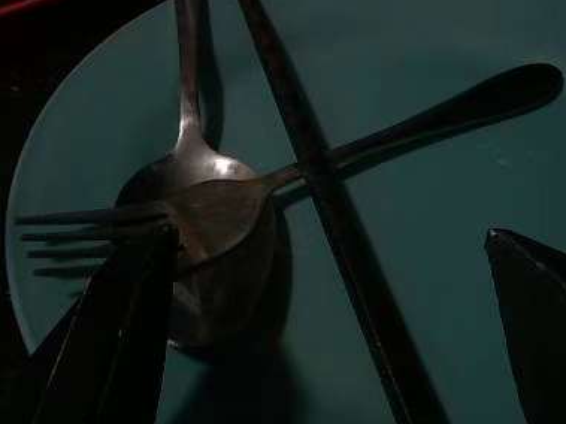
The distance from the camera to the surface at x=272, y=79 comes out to 7.4 inches.
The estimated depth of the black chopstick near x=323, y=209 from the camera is 6.0 inches.
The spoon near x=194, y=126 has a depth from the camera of 6.7 inches.
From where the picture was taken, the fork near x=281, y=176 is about 6.2 inches away.
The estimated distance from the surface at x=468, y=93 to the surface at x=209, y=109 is 3.2 inches.
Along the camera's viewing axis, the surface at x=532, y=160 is 6.8 inches out.
